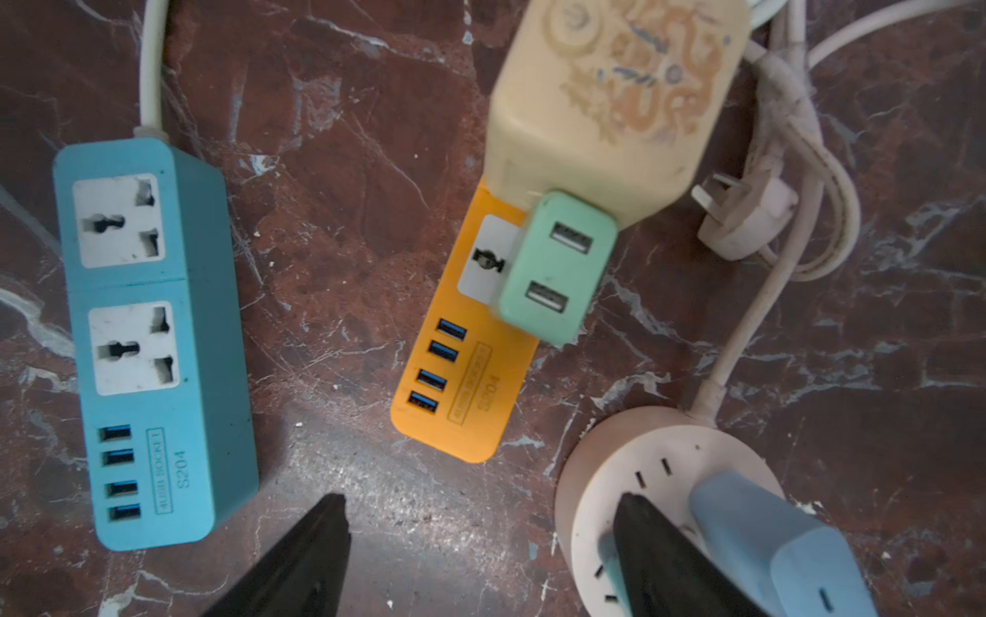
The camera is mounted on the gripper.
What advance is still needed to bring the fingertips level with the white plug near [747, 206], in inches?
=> 3.6 in
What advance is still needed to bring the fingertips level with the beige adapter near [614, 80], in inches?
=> 1.6 in
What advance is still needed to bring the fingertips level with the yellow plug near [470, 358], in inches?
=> 2.4 in
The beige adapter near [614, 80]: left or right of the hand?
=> right
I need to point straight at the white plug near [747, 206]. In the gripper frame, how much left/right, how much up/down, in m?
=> right by 0.115 m; up by 0.058 m
